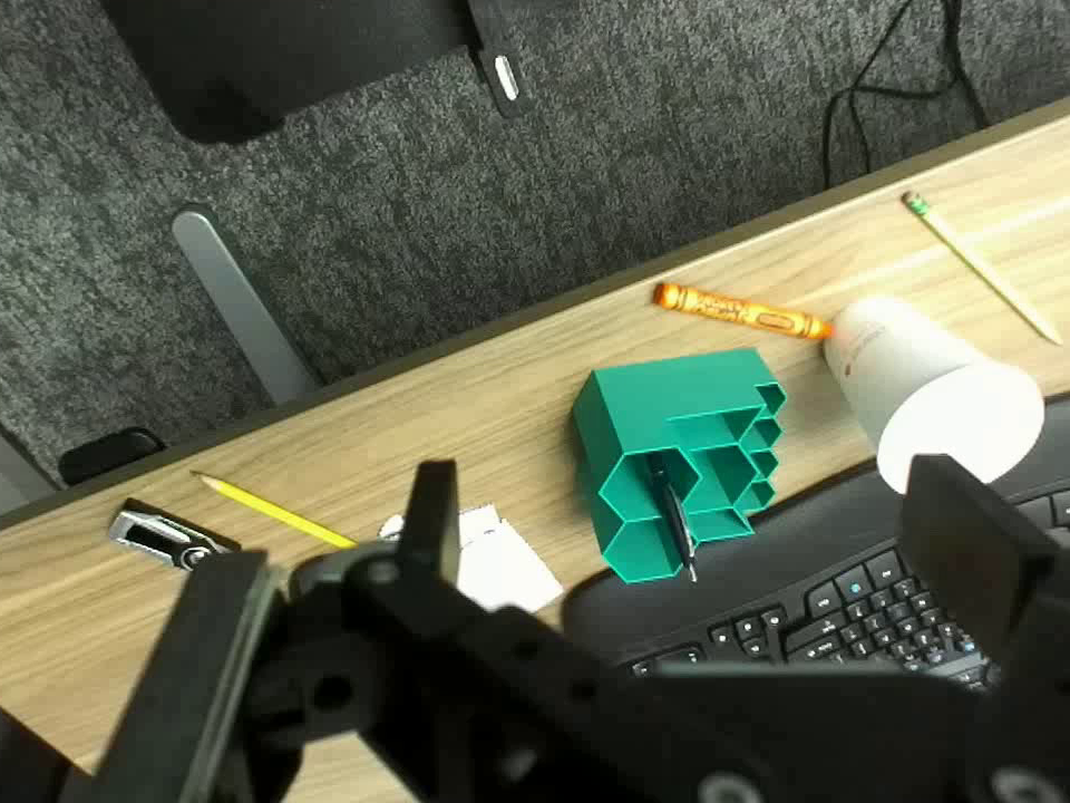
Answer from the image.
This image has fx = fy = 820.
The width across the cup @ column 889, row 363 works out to 89 millimetres.
